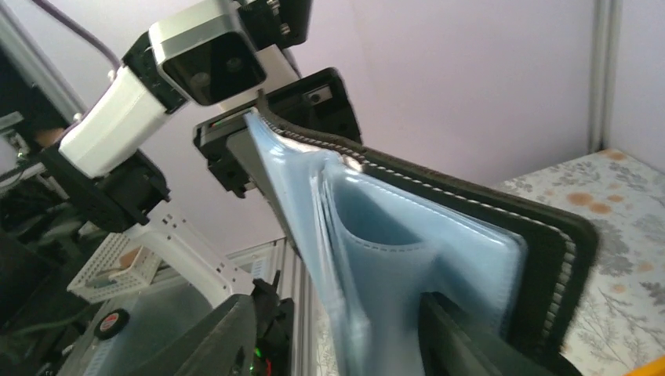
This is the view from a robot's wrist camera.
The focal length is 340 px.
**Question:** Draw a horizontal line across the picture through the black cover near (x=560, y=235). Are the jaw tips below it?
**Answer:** Yes.

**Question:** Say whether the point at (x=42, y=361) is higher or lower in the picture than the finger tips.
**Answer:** In the picture, the point at (x=42, y=361) appears lower than the finger tips.

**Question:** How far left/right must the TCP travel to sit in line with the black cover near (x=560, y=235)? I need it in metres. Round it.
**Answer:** The off-center distance of the black cover near (x=560, y=235) from the gripper centerline is 0.05 metres right.

